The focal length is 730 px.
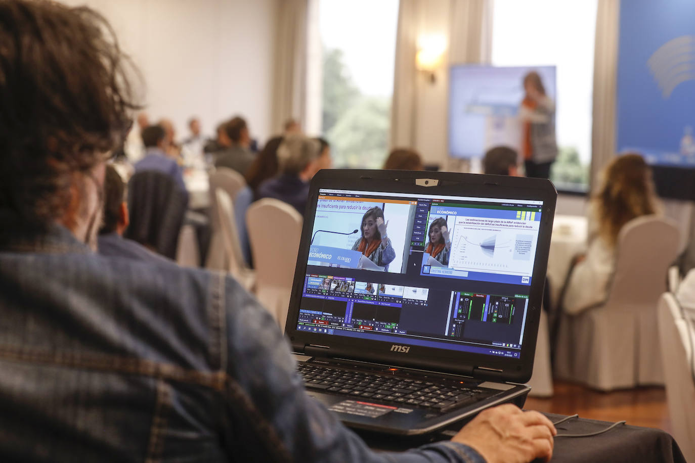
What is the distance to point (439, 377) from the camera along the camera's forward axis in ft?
3.79

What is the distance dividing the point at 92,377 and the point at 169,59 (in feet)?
30.1

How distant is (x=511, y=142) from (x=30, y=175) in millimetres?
6299

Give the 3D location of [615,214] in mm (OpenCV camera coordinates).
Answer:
(1439, -91, 3936)

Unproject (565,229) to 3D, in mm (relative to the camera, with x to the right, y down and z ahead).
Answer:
(1339, -14, 4492)

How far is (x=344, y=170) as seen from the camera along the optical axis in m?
1.34

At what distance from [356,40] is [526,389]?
882 cm

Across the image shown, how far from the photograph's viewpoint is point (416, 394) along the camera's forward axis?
105 centimetres

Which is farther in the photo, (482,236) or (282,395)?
(482,236)

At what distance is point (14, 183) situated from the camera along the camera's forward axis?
629 mm

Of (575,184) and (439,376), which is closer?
(439,376)

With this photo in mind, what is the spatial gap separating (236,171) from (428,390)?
17.4 feet

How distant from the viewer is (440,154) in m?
8.38

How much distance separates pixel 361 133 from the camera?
9.57 meters

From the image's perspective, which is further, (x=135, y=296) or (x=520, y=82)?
(x=520, y=82)

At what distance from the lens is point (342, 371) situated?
118 centimetres

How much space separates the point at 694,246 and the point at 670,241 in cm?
144

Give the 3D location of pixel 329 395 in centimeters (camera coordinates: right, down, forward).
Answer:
(-3, 24, 106)

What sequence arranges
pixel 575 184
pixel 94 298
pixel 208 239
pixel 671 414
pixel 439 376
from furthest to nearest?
pixel 575 184, pixel 208 239, pixel 671 414, pixel 439 376, pixel 94 298

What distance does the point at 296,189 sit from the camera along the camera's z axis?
4.16 m

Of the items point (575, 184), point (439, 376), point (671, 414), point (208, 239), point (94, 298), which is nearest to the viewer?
point (94, 298)

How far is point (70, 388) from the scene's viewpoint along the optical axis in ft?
2.01

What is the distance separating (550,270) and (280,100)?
271 inches
